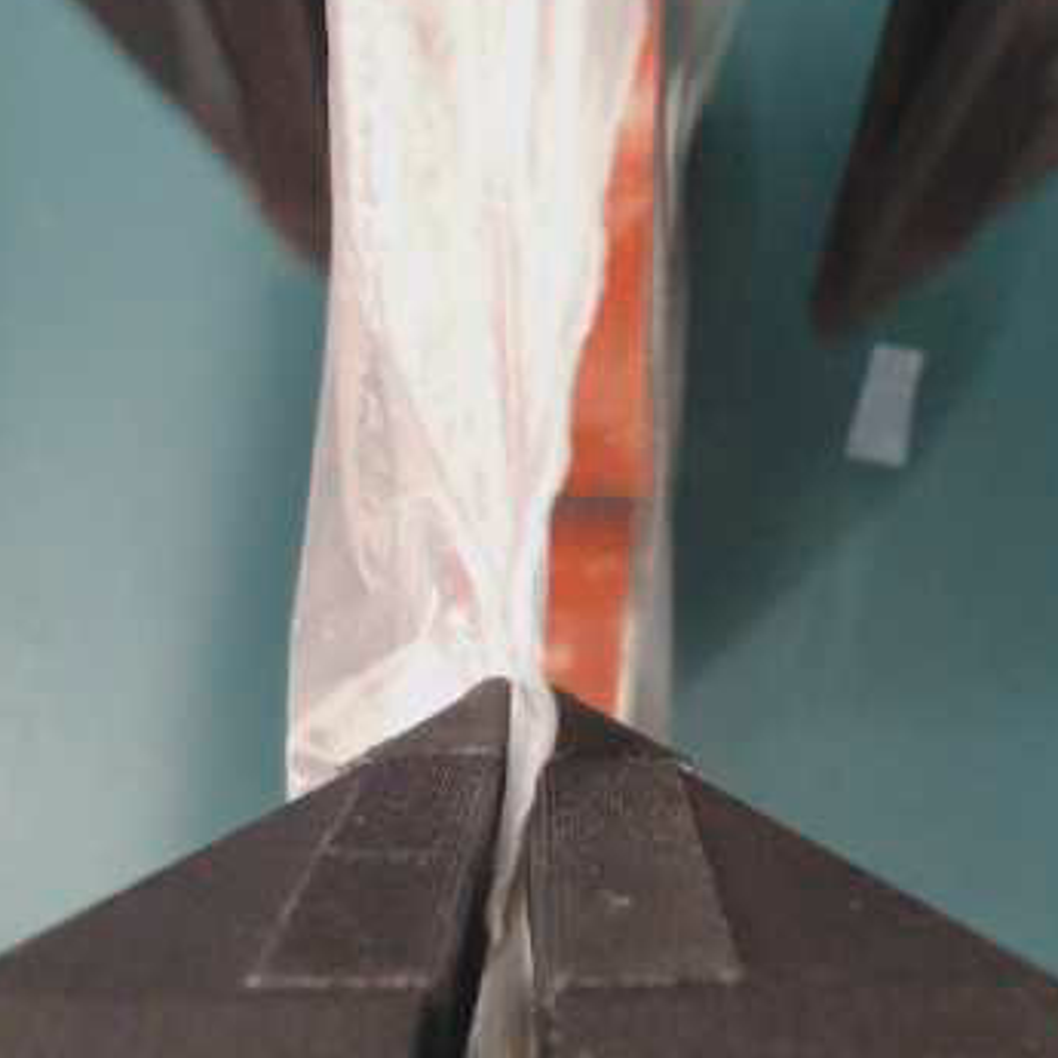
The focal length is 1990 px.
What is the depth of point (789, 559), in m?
0.32
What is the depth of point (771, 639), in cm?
32.0
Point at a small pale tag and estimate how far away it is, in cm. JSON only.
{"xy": [884, 403], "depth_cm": 30.7}
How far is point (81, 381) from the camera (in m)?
0.31
